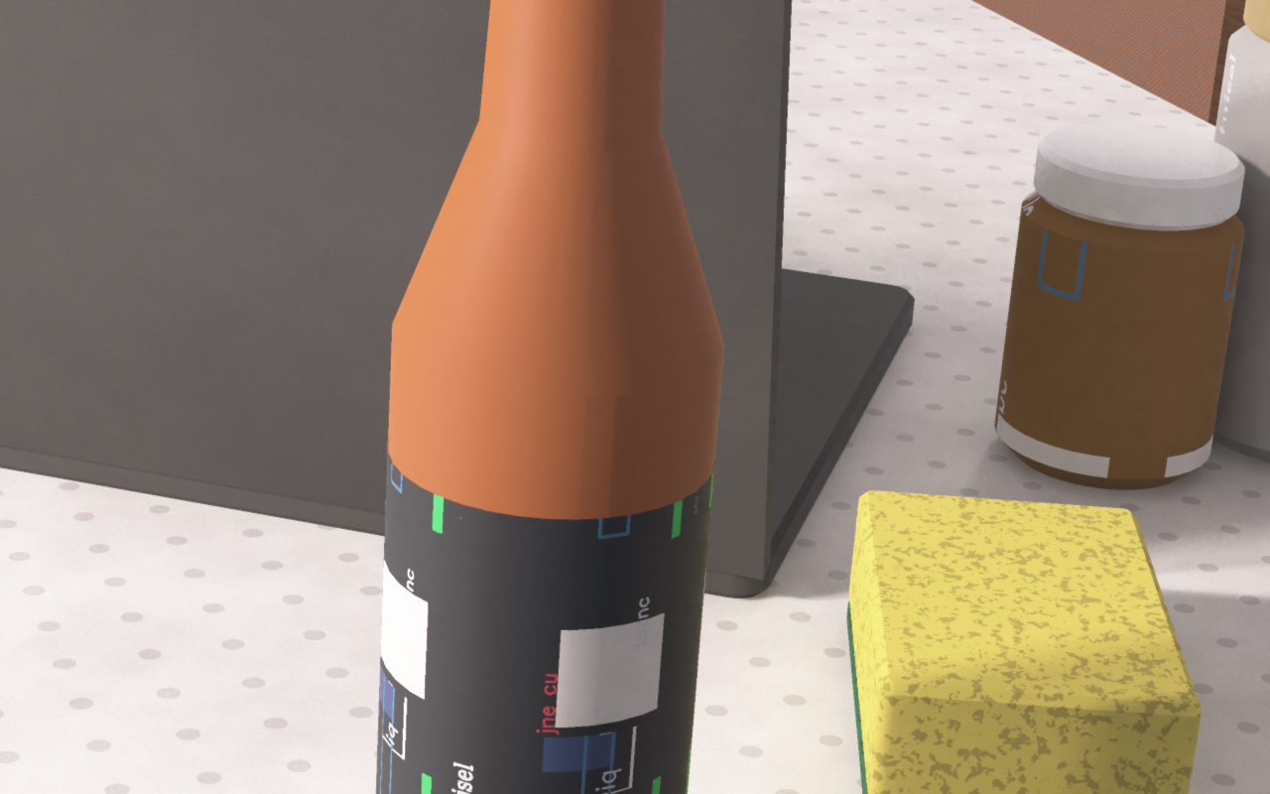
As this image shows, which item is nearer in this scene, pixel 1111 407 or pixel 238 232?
pixel 238 232

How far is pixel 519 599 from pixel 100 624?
8.92 inches

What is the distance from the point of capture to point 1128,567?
0.66 metres

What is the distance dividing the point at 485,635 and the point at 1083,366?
33.7 cm

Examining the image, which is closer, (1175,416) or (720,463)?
(720,463)

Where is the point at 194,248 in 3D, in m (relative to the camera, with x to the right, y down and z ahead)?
(-0.112, -0.038, 0.698)

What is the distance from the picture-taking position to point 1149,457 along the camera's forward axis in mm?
788

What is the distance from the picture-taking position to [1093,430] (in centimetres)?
78.6

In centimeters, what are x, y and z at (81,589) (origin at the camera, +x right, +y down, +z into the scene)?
(-14.0, 4.9, 69.4)

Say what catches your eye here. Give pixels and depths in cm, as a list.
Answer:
- jar (1120, 305): 77.1 cm

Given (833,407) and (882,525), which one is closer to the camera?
(882,525)

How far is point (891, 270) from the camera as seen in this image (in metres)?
0.97

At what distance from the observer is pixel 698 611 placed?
505mm

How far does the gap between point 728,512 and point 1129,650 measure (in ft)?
0.40

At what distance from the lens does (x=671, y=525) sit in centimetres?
48.6

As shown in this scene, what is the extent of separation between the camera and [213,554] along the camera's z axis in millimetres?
718

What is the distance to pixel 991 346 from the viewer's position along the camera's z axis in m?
0.90

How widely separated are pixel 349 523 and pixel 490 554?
261mm
